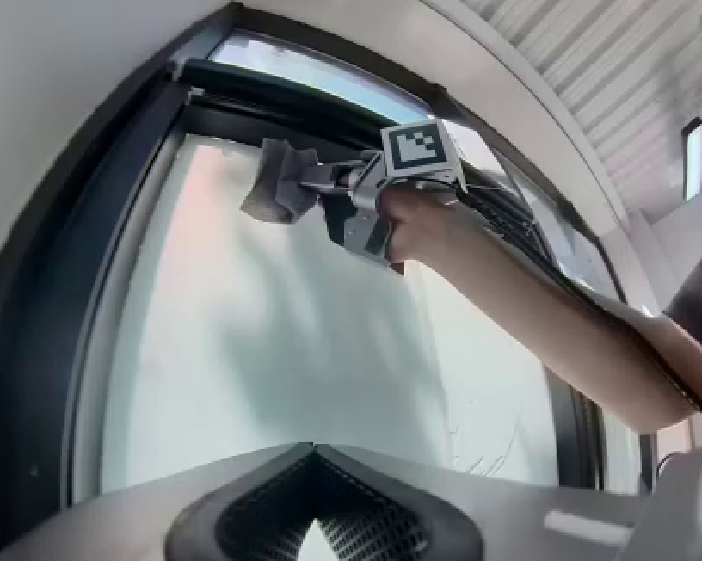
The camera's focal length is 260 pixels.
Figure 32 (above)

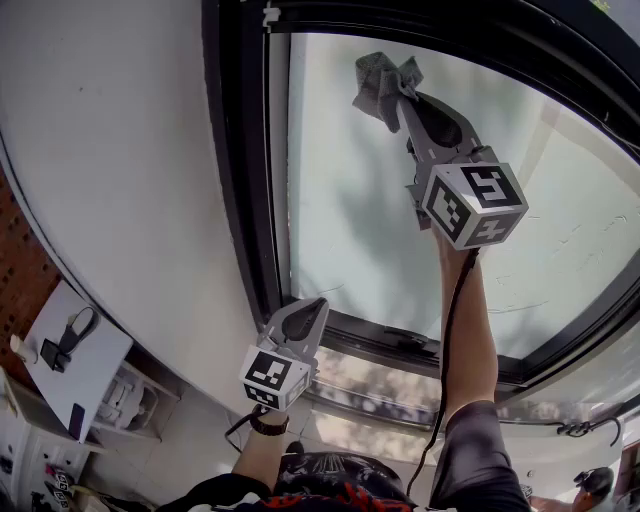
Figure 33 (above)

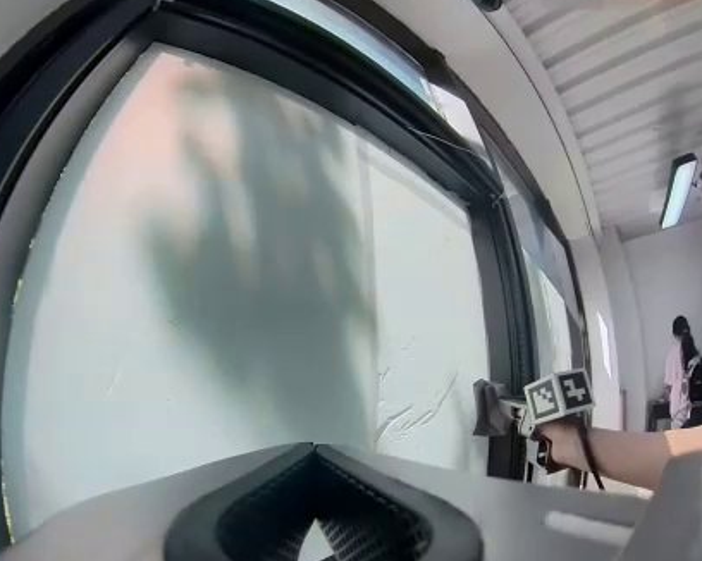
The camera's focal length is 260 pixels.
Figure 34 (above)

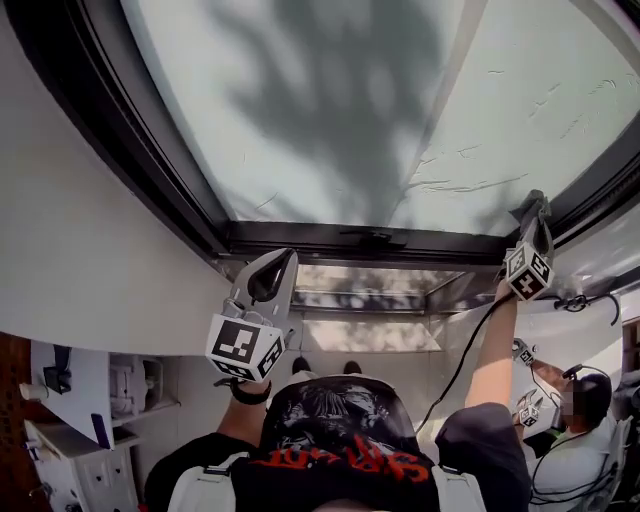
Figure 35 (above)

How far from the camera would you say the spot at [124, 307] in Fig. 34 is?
Its depth is about 180 millimetres.
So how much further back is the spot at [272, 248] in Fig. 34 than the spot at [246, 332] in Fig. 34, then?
The spot at [272, 248] in Fig. 34 is farther by 50 millimetres.
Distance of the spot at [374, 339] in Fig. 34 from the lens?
The spot at [374, 339] in Fig. 34 sits about 360 millimetres away.
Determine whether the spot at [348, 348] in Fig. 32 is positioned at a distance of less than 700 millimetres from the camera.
Yes.
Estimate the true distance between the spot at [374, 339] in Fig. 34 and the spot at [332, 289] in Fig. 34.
They're about 93 millimetres apart.
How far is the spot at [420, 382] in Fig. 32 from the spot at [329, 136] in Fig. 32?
Close to 406 millimetres.
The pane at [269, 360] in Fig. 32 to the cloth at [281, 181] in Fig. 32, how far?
Roughly 221 millimetres.
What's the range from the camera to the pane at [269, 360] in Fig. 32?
The camera is 258 millimetres from the pane at [269, 360] in Fig. 32.
